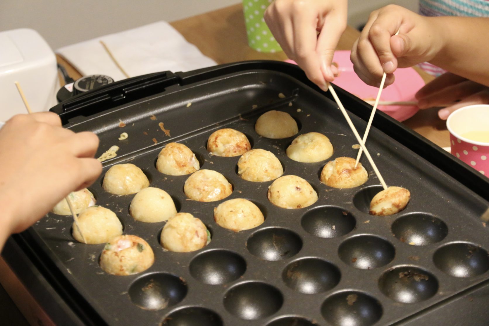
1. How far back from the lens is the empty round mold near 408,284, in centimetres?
About 57.0 centimetres from the camera.
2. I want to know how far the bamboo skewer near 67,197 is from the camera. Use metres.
About 0.574 metres.
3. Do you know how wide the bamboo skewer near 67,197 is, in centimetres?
roughly 0.3 centimetres
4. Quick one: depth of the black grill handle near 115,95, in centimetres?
Roughly 73.3 centimetres.
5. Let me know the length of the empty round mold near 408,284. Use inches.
It's 1.7 inches long.
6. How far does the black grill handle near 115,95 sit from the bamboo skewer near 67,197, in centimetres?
Around 18.2 centimetres, point to point.
